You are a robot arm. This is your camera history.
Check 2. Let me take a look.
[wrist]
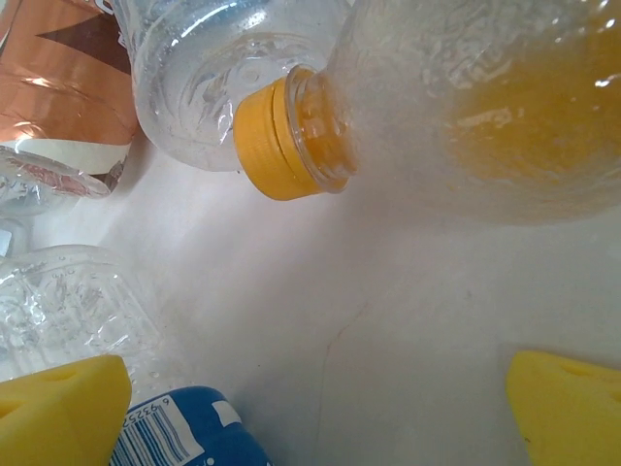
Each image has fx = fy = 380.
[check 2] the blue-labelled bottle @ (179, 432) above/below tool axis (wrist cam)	Down: 2.3 centimeters.
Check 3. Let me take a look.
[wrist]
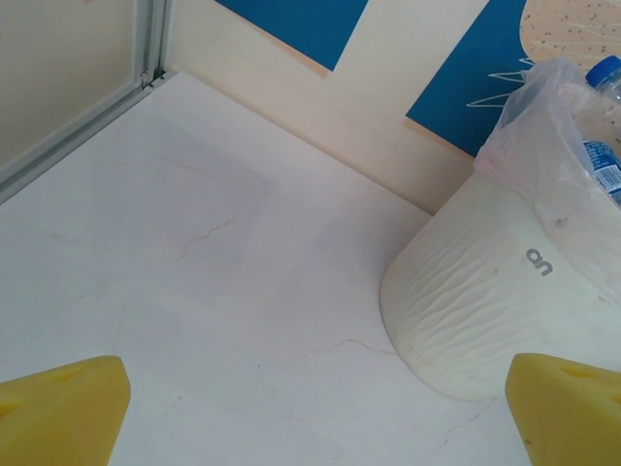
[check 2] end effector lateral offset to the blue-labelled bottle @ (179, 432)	Left: 3.8 centimeters.
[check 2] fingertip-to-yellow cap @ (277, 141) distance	5.7 centimeters.
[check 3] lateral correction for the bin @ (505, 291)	Right.
